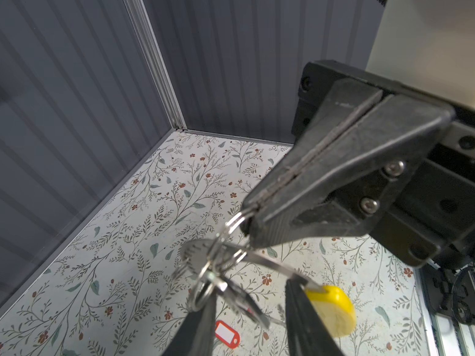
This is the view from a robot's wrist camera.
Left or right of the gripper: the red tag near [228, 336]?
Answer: left
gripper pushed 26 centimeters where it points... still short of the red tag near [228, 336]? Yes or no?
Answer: no
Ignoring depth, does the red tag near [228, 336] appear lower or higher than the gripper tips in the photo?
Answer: lower
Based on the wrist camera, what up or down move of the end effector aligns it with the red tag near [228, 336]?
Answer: down by 27.9 centimeters
